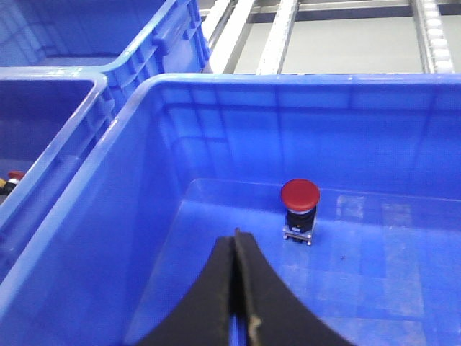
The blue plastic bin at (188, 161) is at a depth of 450 mm.
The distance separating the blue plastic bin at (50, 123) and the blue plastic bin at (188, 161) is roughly 193 mm.
